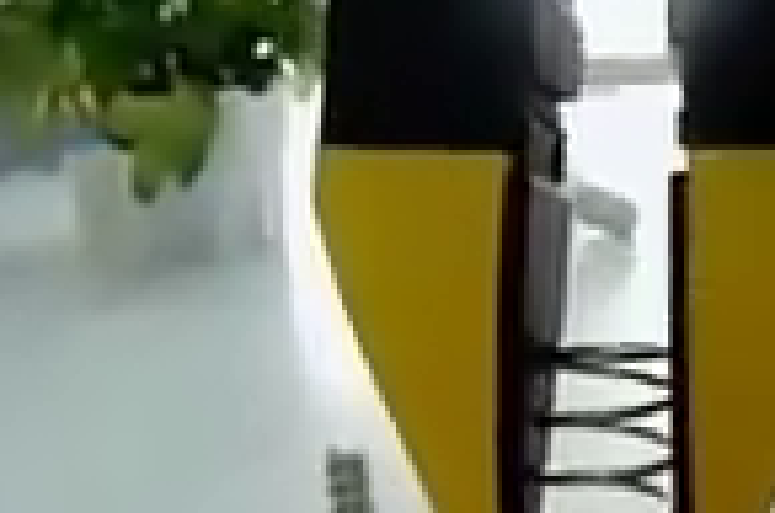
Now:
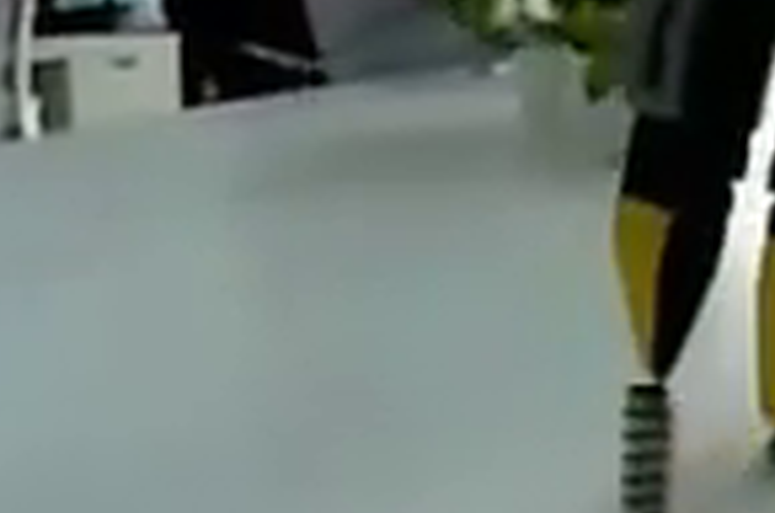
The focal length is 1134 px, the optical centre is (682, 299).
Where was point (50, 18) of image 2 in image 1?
out of view
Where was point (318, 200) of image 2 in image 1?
out of view
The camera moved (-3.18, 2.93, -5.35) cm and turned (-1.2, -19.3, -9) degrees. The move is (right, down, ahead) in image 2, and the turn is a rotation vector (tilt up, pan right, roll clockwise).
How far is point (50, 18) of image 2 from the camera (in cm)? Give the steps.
In image 1: out of view, so can't triangulate
Depth ~ 338.4 cm
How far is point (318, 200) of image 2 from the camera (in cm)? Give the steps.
In image 1: out of view, so can't triangulate
Depth ~ 79.3 cm
